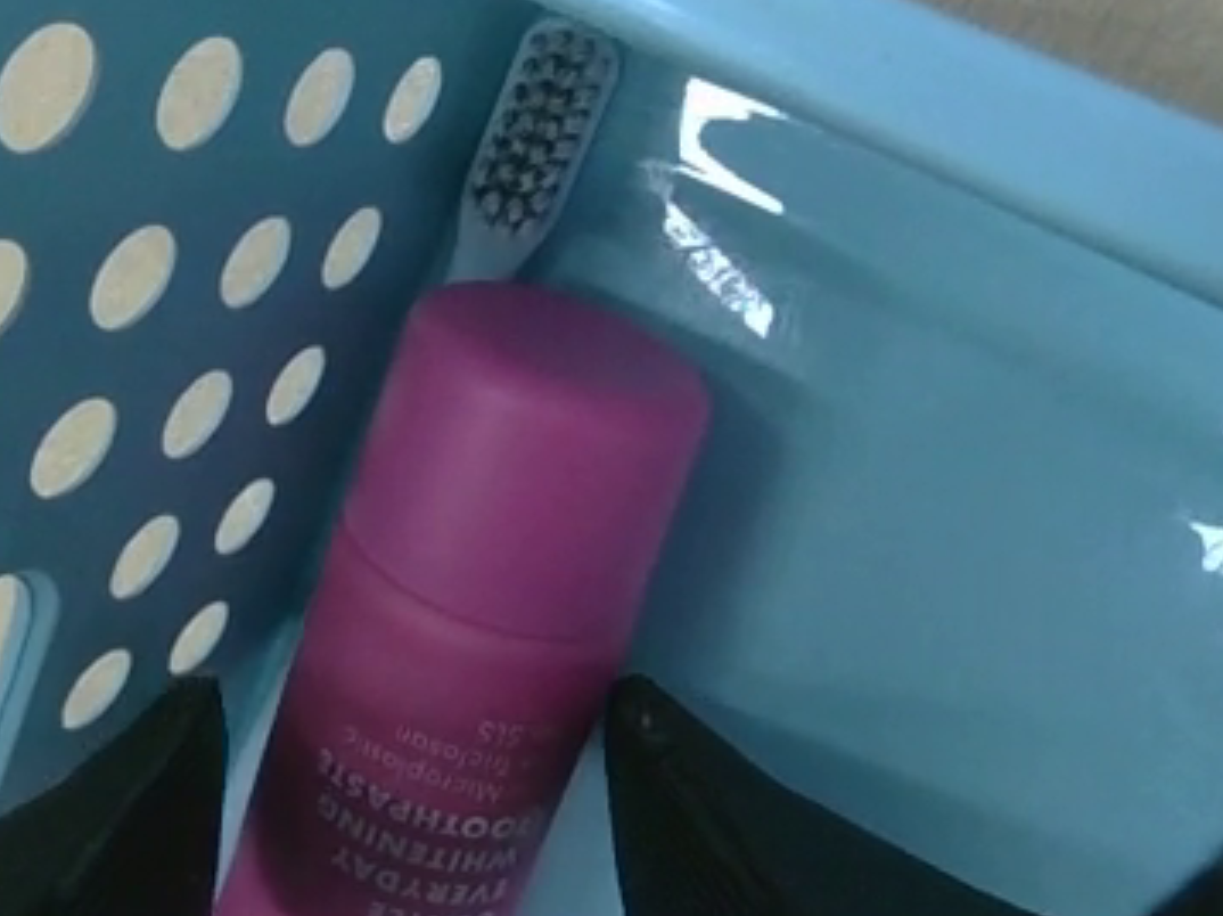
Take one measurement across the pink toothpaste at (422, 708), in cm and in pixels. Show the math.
Actual span ~ 2.7 cm
Opposite edges: (296, 663), (573, 762)
Span in pixels = sqrt((573 - 296)**2 + (762 - 663)**2) = 294 px
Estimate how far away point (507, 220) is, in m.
0.145
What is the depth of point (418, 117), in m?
0.133
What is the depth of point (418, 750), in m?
0.131
